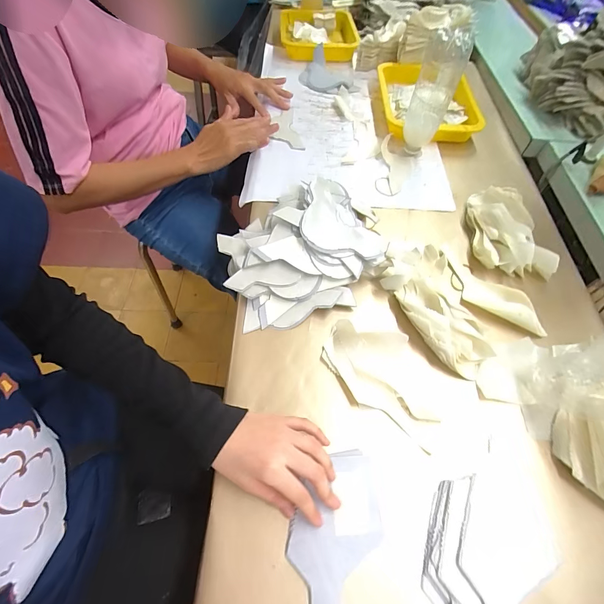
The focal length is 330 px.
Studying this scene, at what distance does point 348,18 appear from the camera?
817 mm

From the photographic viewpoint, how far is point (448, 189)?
22.65 inches

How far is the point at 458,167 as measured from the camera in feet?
2.091

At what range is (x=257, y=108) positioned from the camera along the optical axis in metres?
0.691

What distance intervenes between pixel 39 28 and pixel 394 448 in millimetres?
690

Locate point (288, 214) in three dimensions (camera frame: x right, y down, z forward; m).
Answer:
(-0.019, -0.124, 0.462)

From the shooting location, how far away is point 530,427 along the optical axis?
38.6 centimetres

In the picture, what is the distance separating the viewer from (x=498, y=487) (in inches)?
14.03

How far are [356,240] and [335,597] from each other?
39.4 centimetres

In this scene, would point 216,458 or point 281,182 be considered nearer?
point 216,458

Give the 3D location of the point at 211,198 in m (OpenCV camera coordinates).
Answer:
(-0.214, -0.244, 0.770)

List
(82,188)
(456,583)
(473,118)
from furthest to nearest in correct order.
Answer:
(473,118)
(82,188)
(456,583)

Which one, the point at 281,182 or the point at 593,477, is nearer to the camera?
the point at 593,477

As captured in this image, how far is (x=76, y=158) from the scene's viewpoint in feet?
1.722

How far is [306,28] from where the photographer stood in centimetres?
79.8

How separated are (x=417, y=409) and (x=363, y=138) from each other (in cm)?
51.9

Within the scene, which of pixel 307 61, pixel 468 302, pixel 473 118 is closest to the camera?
pixel 468 302

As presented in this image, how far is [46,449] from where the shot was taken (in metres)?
0.262

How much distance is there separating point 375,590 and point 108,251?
1457mm

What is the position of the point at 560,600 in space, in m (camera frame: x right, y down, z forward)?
(0.243, 0.281, 0.307)

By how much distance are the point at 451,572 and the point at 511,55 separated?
1.362m

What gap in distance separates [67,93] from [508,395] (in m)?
0.748

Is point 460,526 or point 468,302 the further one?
point 468,302
